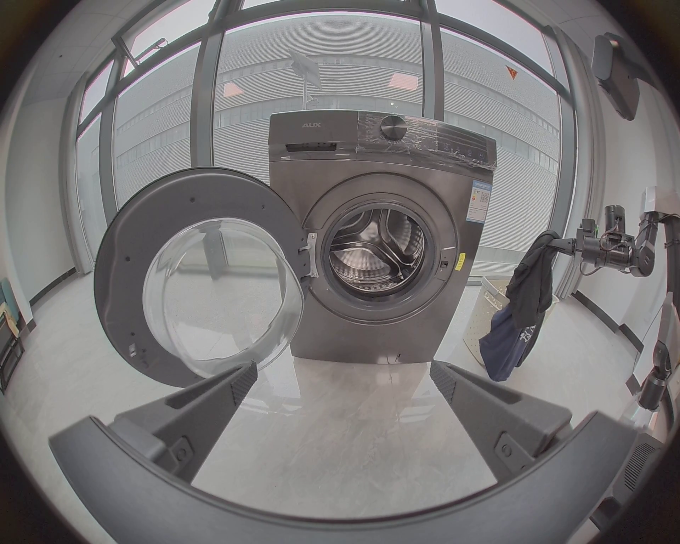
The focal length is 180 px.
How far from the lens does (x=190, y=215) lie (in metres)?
0.222

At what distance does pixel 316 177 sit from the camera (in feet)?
1.327

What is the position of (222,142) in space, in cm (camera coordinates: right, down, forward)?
(-80.9, -88.9, 97.1)

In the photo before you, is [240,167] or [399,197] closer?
[399,197]

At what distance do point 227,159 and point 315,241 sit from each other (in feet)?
3.697

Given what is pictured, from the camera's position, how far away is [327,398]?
56.9 cm

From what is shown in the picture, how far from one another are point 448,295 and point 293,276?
475mm

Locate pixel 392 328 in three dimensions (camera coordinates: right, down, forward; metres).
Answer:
(0.179, 0.194, 0.597)

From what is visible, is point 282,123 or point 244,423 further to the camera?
point 244,423

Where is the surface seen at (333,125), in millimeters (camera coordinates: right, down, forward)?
(-14, -327, 344)

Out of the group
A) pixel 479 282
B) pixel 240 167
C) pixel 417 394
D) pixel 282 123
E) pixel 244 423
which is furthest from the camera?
pixel 479 282

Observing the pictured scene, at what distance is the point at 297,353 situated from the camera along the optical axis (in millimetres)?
690

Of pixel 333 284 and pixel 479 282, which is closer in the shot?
pixel 333 284

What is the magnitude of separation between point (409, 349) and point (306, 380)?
40.8cm

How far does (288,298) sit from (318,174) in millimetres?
291

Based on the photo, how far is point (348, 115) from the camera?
0.337 meters

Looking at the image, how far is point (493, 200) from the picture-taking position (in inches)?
42.47

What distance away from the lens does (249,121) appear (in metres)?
0.922

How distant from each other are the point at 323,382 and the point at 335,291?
14.53 inches

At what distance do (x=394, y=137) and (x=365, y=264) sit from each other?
0.547 metres

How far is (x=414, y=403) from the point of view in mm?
543

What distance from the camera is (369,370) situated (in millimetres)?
677

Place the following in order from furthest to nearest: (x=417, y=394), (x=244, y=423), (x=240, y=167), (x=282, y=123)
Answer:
(x=240, y=167)
(x=417, y=394)
(x=244, y=423)
(x=282, y=123)
